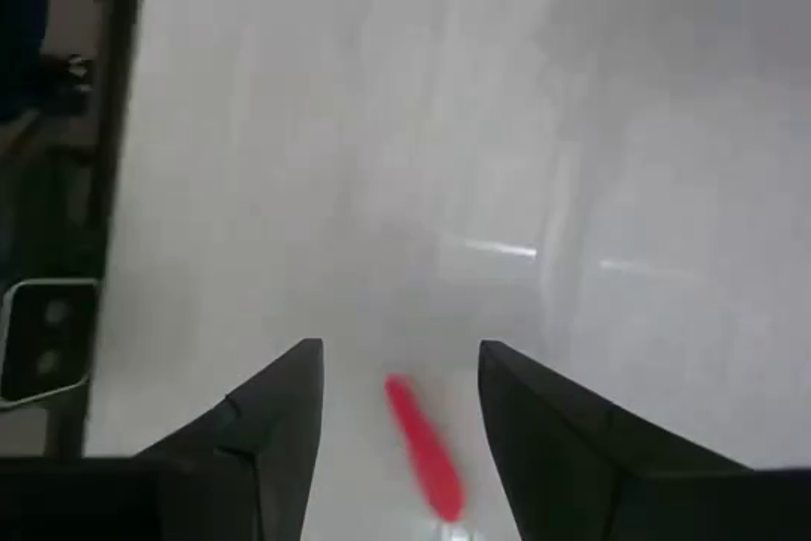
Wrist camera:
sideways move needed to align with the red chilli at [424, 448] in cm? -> right: 1.3 cm
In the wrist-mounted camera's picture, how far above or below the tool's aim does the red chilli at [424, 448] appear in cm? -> down: 6.9 cm
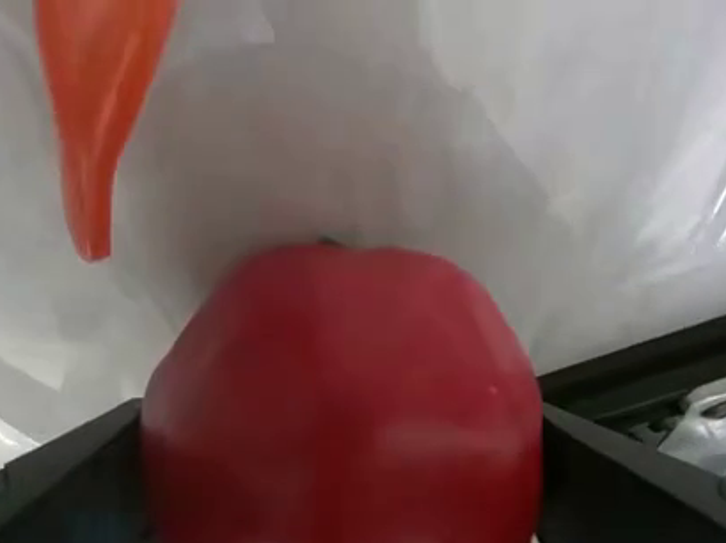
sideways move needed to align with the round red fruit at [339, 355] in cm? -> left: 0.4 cm
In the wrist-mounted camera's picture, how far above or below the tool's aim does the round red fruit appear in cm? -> up: 2.3 cm
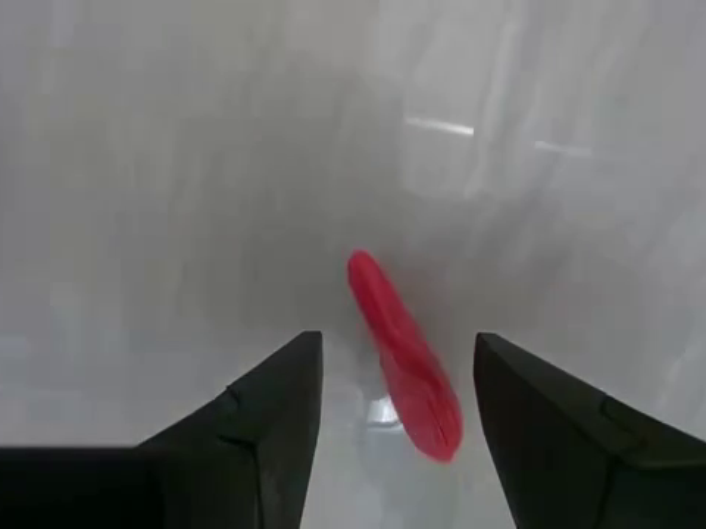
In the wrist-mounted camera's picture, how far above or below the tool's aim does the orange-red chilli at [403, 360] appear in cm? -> down: 0.4 cm
